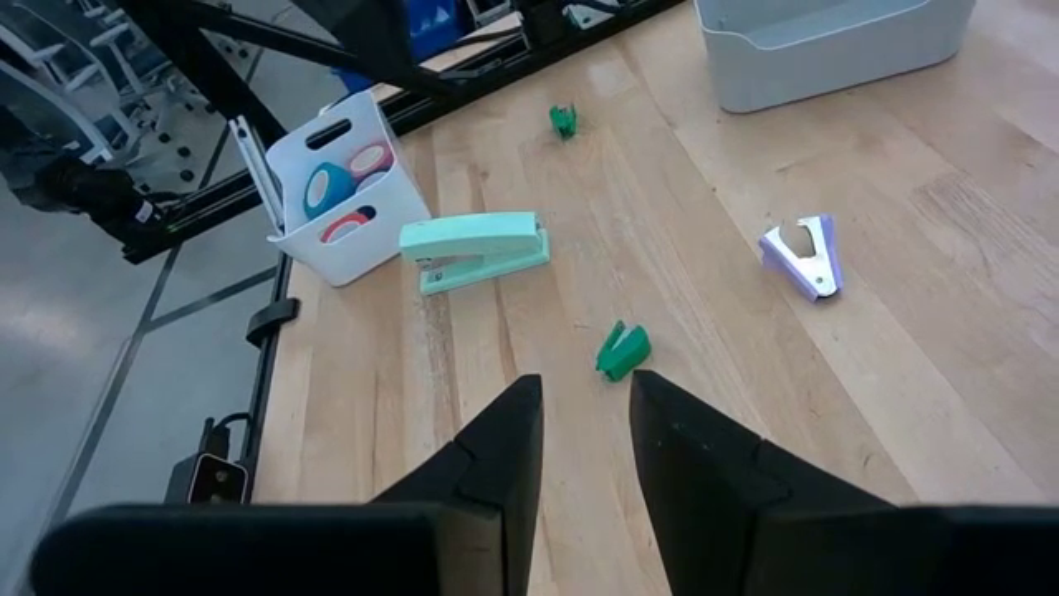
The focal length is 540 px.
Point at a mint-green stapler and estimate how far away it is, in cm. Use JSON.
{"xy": [475, 247], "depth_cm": 42.9}
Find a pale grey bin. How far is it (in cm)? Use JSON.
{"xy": [796, 48], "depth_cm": 40.4}
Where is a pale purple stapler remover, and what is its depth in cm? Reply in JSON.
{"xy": [814, 272], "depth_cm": 33.2}
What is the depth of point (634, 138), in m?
0.497
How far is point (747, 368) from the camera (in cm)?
32.6
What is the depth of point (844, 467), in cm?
27.5
